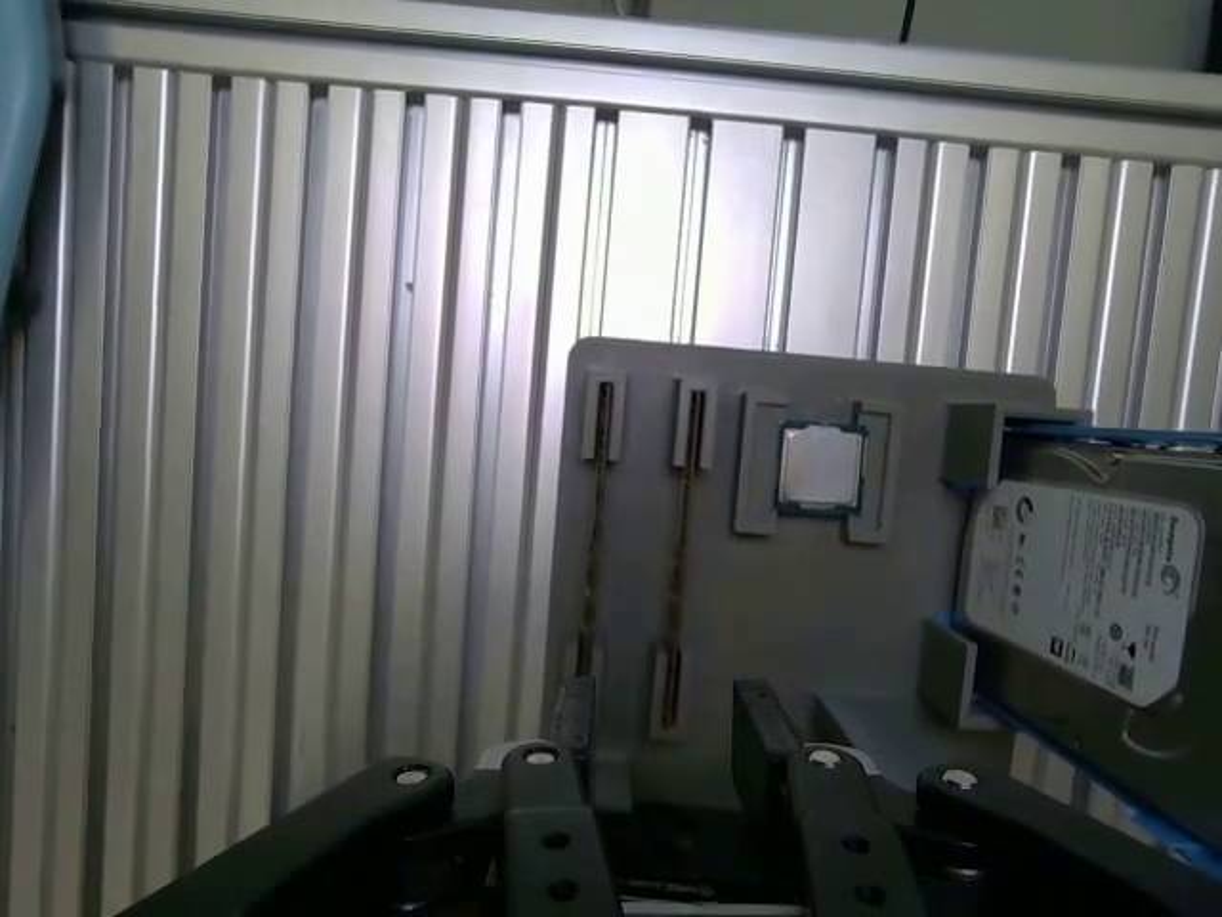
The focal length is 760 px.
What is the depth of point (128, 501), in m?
0.318
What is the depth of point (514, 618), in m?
0.325
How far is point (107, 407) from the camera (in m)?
0.315
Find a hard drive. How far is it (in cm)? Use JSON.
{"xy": [1093, 549], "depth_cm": 23.8}
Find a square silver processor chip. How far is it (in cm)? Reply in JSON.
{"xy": [821, 457], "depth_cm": 30.4}
